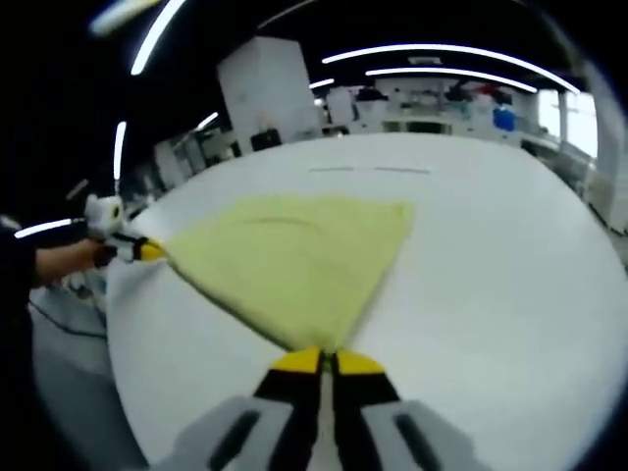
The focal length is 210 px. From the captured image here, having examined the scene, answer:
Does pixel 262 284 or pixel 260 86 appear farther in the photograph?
pixel 260 86

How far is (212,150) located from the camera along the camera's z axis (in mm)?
4629

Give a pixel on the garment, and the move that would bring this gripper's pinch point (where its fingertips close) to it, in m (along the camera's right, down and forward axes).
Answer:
(294, 257), offset (-0.039, -0.053, 0.075)

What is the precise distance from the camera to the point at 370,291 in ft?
0.511

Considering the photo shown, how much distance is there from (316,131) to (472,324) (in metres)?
3.289

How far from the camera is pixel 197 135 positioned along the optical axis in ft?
14.208

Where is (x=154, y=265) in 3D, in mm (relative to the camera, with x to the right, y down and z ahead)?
(-331, 19, 307)

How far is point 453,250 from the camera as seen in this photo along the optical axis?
175 mm

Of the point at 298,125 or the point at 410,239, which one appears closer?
the point at 410,239

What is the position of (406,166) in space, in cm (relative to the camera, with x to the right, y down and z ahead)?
(18.1, -19.3, 39.2)

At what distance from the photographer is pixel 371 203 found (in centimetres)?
27.6

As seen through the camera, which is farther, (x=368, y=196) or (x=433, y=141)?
(x=433, y=141)

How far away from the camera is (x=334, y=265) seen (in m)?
0.180

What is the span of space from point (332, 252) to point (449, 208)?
176mm

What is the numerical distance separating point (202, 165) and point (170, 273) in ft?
20.167

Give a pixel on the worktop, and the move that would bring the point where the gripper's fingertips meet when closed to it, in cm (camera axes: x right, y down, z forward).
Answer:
(492,285), offset (13.2, -3.0, 0.3)

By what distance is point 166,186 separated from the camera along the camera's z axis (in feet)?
13.563

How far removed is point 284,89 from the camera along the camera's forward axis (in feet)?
7.383

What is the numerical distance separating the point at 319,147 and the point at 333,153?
0.212m
